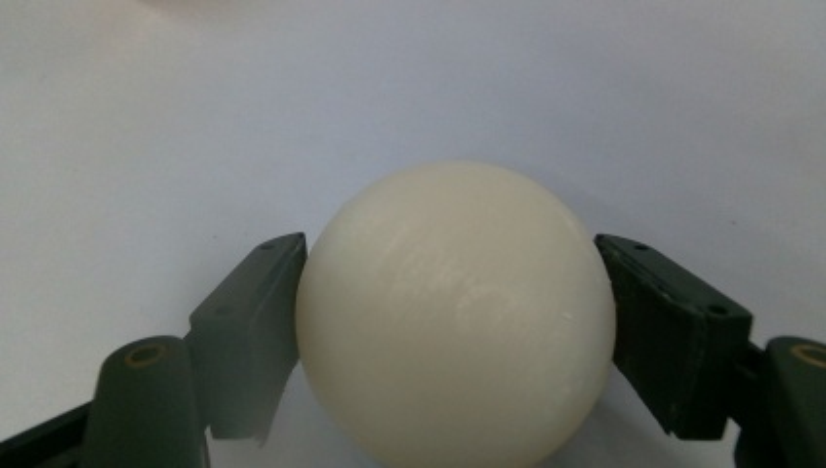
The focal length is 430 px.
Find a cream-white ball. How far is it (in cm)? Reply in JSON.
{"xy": [454, 312], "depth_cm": 7.2}
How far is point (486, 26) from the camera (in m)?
0.148
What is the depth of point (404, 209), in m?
0.079
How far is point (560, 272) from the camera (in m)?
0.076
